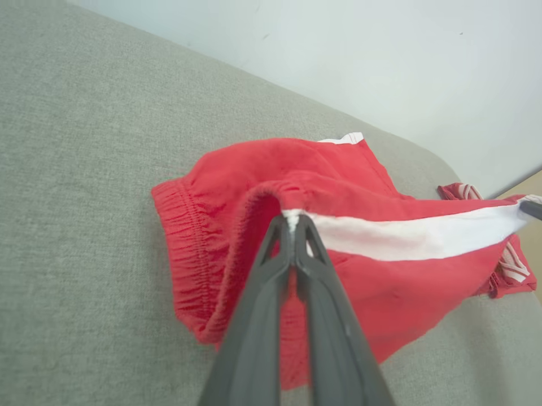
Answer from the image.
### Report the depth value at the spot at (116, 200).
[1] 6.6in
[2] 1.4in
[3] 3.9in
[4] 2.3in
[1]

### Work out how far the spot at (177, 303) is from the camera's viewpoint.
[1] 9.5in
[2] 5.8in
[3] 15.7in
[2]

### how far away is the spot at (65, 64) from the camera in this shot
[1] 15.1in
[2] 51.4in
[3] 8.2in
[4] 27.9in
[3]

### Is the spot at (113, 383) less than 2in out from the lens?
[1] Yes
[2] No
[2]

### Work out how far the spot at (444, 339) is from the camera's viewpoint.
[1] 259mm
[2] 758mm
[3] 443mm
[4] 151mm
[1]

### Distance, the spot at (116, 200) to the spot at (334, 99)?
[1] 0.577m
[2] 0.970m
[1]

